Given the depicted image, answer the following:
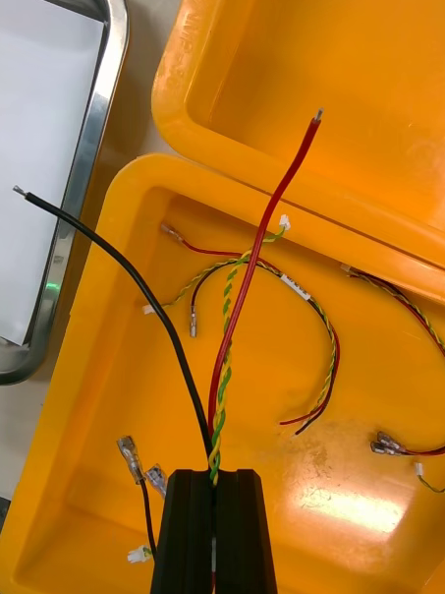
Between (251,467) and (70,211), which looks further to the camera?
(251,467)

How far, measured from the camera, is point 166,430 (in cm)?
29.1

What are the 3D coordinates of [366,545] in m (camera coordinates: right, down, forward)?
(0.116, 0.200, 0.313)

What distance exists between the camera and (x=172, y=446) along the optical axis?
29.5 centimetres

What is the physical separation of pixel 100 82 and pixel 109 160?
1.99 inches

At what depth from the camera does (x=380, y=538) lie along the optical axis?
311 millimetres

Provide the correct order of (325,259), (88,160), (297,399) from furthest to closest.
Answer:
(297,399) > (325,259) > (88,160)

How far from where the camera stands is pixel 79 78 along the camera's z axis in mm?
225

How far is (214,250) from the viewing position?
25.1 centimetres

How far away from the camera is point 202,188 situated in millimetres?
178

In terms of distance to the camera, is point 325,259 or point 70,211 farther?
point 325,259

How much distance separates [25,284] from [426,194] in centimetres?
26.7

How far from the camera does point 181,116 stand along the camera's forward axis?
0.170m

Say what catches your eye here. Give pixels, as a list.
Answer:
- black strand (125, 265)
- yellow-green twist (224, 372)
- red strand (262, 226)

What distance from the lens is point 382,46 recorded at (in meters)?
0.216

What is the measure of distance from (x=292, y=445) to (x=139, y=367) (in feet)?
0.416

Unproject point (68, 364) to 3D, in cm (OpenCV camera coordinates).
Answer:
(-8.3, 3.6, 20.7)

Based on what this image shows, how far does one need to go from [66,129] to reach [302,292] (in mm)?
179
